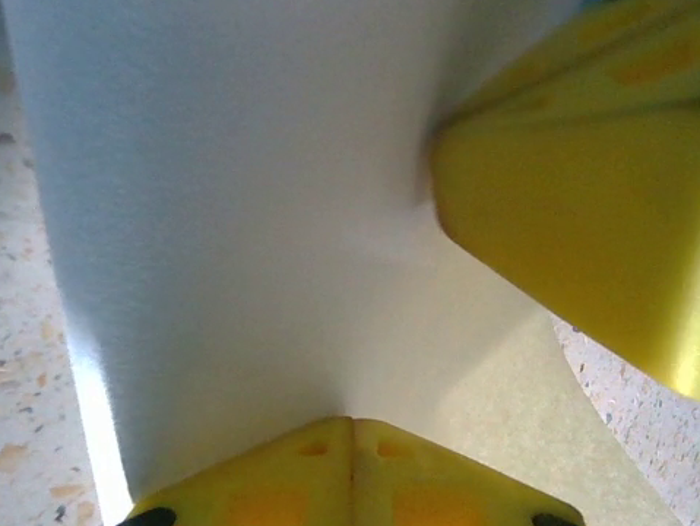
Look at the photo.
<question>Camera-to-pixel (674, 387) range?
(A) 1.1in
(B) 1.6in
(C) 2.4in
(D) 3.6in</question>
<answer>C</answer>
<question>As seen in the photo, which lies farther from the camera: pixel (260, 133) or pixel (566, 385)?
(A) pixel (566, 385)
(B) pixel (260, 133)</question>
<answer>A</answer>
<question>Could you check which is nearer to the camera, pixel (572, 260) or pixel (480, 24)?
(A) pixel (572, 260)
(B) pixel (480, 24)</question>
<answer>A</answer>
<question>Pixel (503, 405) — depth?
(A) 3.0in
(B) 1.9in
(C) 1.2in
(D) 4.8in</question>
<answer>D</answer>
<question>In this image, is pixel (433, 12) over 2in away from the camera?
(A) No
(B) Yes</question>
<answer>B</answer>
